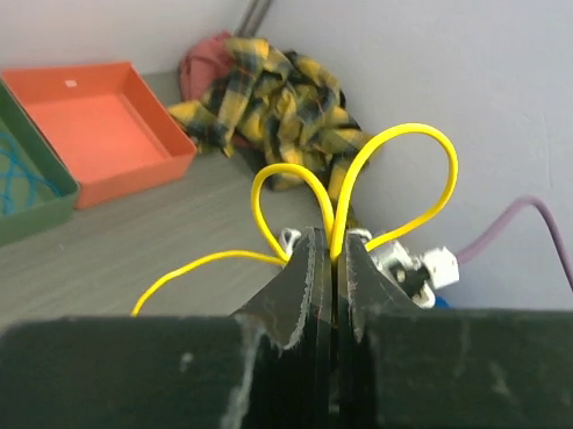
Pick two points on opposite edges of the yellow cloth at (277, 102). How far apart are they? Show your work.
Physical span: about 17.7 cm
Opposite edges: (259, 147), (297, 54)
Apparent span = sqrt((297 - 259)^2 + (147 - 54)^2) = 100 px
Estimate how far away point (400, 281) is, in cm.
28.8
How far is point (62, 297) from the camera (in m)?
0.509
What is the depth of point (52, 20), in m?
0.608
